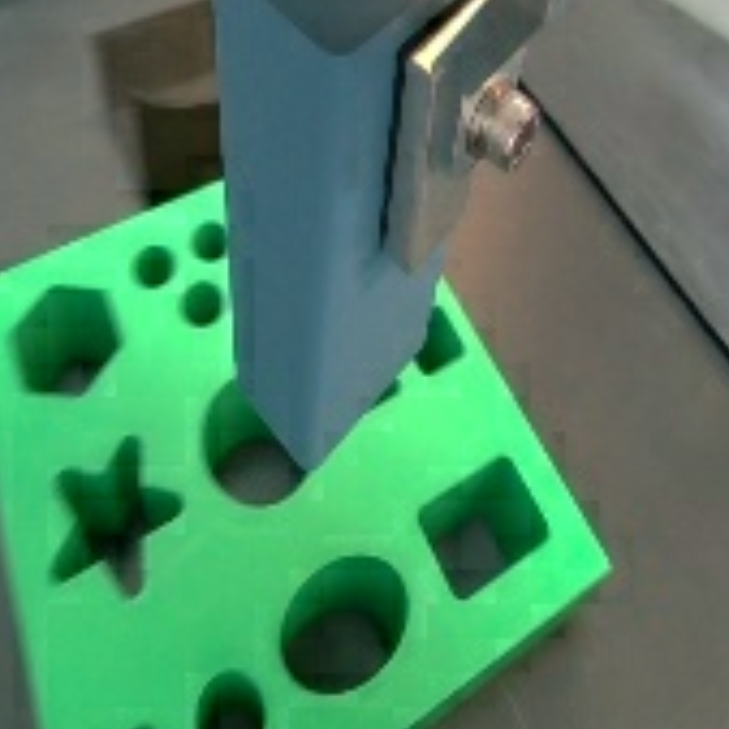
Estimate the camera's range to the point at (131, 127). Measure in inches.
17.3 inches
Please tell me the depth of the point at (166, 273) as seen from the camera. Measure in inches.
14.1 inches
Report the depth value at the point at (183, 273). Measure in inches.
13.4 inches
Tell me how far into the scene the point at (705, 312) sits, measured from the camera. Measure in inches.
17.1 inches
